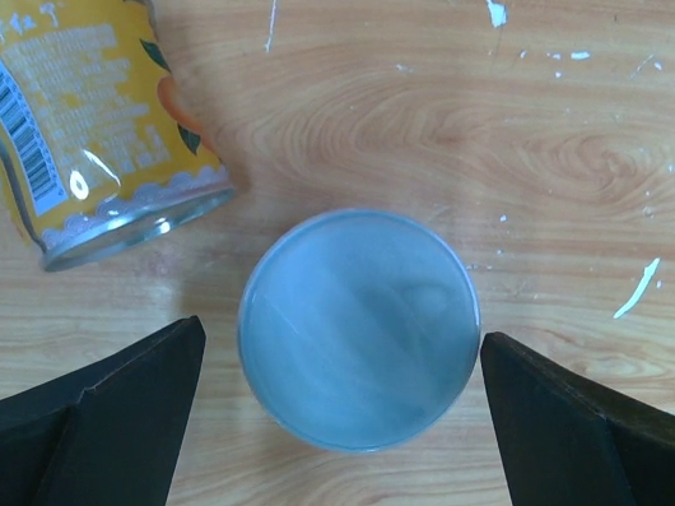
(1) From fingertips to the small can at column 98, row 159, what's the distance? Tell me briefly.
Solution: Looks like 8.2 centimetres.
